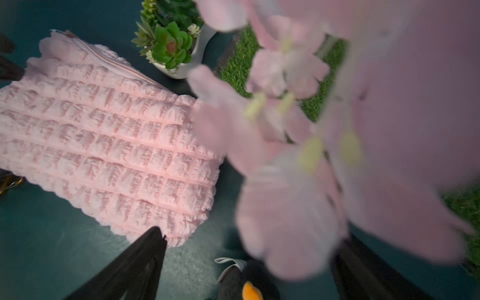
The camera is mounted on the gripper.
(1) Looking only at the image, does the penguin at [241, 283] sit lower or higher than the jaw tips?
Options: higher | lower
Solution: lower
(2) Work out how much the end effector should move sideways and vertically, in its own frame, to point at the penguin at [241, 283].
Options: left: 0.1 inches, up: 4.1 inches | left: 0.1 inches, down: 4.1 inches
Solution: left: 0.1 inches, down: 4.1 inches
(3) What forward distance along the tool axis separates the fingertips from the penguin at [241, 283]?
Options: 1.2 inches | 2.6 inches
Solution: 1.2 inches
